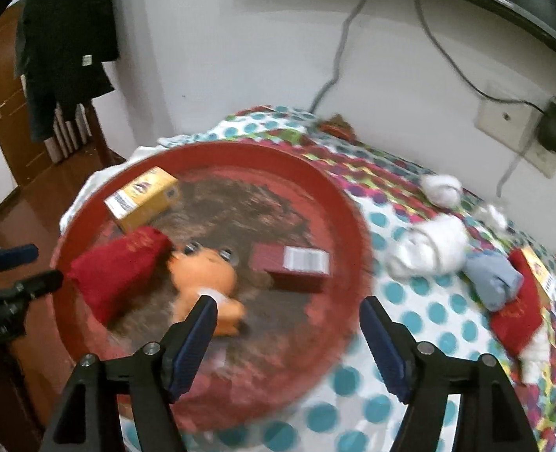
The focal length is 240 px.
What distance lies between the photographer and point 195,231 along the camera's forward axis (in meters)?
0.246

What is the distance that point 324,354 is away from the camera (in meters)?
0.135

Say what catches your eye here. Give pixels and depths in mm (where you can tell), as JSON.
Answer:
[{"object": "red rolled sock", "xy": [120, 260], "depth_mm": 165}, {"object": "plug", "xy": [552, 128]}, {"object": "yellow box", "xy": [143, 198], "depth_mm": 238}, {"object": "grey-blue sock", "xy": [493, 280], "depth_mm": 151}, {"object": "round red tray", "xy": [339, 213], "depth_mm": 240}, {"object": "dark red box", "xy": [292, 266], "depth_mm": 184}]

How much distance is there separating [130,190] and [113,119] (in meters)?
1.322

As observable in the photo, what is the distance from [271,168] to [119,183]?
20.4 centimetres

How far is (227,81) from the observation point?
0.501 metres

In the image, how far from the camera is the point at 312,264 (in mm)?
185

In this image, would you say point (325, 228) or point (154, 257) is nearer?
point (154, 257)

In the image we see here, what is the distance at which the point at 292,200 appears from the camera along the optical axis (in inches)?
11.11

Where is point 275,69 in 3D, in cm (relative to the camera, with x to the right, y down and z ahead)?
(-0.9, -31.8, 41.5)

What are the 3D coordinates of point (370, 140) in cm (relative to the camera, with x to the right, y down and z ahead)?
(16.6, -15.7, 39.5)

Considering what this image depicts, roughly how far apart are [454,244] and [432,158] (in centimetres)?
22.4

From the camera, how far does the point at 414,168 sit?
0.351 m

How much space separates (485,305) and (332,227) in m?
0.191

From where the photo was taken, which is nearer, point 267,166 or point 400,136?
point 267,166

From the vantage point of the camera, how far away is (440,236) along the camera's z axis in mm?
185

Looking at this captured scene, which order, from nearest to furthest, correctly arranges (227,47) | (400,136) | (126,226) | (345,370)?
(345,370), (126,226), (400,136), (227,47)

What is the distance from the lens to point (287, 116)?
0.402 metres
